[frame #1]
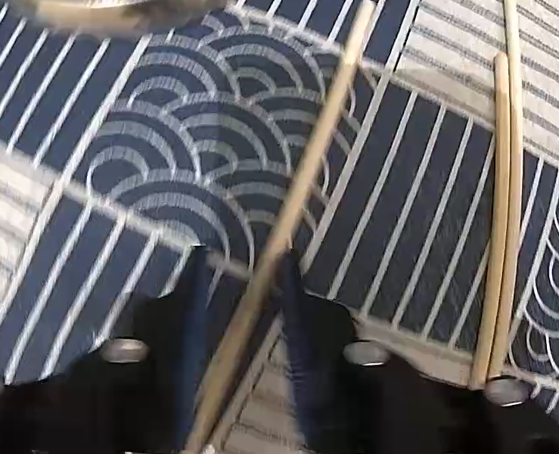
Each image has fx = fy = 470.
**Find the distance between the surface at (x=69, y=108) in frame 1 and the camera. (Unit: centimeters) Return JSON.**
{"estimate_cm": 13.0}

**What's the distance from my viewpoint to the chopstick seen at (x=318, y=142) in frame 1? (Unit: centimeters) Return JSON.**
{"estimate_cm": 13.8}

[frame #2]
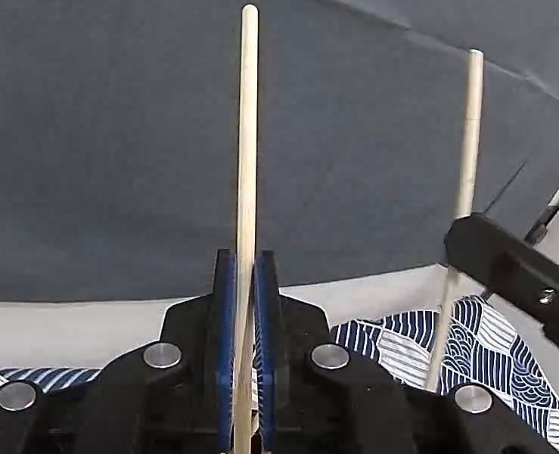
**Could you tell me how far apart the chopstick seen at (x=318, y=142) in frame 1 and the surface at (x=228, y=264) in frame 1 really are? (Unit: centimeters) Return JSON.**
{"estimate_cm": 4.5}

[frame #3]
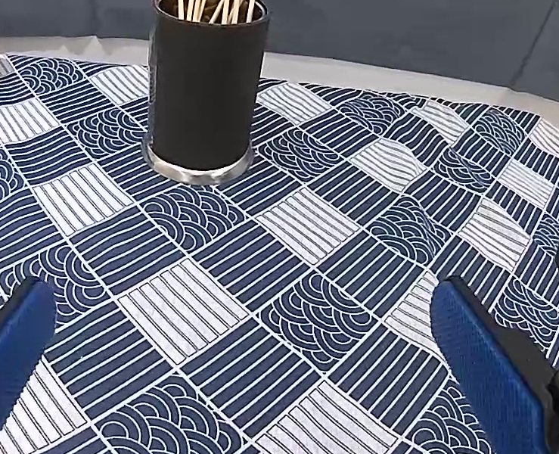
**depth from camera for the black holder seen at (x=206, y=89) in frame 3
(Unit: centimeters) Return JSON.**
{"estimate_cm": 38.2}

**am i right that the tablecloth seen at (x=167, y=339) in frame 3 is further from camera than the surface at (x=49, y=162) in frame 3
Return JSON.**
{"estimate": false}

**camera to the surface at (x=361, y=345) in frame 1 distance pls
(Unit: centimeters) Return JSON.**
{"estimate_cm": 8.9}

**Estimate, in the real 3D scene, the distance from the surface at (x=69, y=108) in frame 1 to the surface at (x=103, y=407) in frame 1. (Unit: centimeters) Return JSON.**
{"estimate_cm": 9.7}

